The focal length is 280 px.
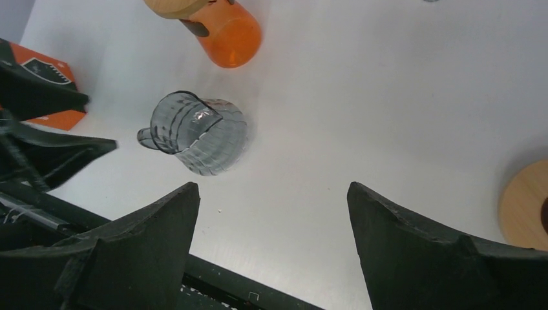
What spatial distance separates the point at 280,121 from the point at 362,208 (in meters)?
0.27

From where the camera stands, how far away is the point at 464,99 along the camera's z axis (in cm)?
31.5

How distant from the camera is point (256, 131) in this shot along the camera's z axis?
0.39 meters

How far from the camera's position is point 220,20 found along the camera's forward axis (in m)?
0.34

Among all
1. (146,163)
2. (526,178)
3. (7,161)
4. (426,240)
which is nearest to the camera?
(426,240)

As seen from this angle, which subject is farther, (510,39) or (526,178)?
(510,39)

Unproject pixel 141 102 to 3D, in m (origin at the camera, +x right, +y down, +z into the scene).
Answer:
(-0.226, -0.089, 0.466)

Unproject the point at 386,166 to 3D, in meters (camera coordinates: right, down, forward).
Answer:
(0.131, 0.013, 0.329)

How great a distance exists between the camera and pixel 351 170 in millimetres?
341

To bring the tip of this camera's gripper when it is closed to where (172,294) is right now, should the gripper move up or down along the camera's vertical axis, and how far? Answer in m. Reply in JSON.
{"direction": "down", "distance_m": 0.039}

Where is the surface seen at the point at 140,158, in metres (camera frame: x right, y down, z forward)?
(-0.219, 0.006, 0.448)

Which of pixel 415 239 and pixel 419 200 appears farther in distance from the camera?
pixel 419 200

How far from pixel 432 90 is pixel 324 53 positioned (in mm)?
144

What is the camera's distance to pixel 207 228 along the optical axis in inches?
15.36

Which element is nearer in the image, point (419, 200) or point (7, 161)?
point (7, 161)

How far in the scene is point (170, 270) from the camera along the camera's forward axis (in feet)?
0.35

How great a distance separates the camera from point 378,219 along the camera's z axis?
105 millimetres

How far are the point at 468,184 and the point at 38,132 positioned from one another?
41.9 cm

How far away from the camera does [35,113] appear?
1.013 feet

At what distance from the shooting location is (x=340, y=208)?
33.8 cm

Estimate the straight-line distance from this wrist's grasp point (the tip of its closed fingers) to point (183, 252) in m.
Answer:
0.05

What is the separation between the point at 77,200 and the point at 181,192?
47.1 cm

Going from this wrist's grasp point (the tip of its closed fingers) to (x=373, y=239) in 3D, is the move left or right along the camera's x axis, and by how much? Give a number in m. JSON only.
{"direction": "right", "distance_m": 0.040}

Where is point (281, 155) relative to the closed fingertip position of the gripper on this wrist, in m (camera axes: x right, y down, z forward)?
(0.008, -0.017, 0.223)

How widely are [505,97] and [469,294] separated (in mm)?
335

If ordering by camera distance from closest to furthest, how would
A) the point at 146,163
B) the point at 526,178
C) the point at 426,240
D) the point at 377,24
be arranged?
the point at 426,240
the point at 526,178
the point at 377,24
the point at 146,163

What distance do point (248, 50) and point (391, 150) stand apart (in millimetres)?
239
